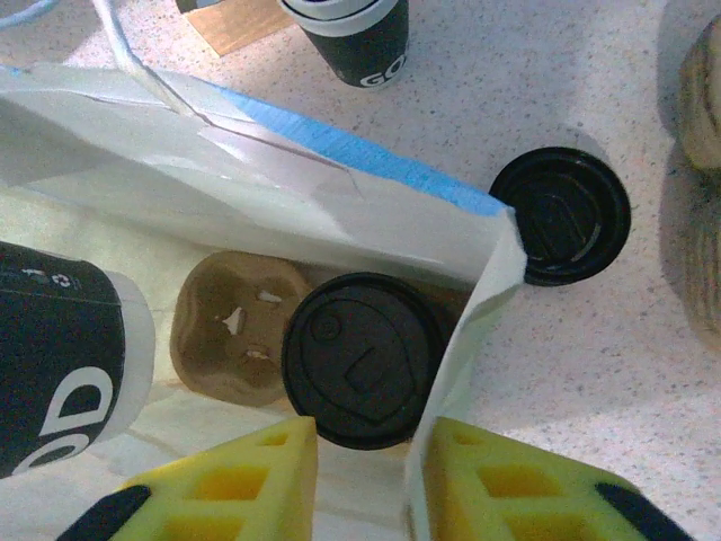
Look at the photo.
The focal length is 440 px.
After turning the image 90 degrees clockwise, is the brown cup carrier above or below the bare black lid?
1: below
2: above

2

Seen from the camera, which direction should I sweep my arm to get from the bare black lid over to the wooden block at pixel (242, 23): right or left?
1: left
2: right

1

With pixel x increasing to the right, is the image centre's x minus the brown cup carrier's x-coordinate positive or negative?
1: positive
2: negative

1

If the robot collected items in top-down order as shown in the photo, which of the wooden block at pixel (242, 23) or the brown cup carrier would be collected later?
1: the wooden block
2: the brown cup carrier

2

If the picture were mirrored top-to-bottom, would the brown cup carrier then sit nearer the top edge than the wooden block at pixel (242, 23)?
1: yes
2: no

1

